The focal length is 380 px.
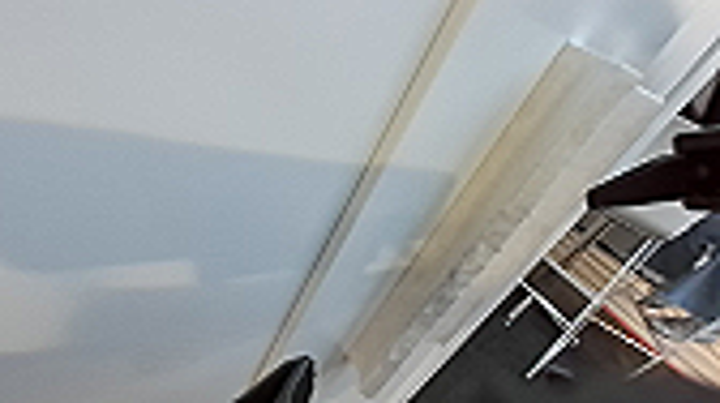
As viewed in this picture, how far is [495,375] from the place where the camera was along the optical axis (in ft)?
5.44

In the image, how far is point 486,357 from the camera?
172.2 cm

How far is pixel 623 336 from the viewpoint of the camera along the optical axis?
2336 millimetres

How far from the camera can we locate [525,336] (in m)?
1.97

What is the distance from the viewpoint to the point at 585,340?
7.036 feet

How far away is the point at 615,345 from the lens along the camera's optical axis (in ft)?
7.33

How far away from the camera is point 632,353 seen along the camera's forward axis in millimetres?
2221

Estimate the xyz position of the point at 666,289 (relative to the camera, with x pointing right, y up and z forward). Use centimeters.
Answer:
(138.8, -34.1, 170.6)

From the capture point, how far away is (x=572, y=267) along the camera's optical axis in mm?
2129

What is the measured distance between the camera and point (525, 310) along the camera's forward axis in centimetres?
216.6
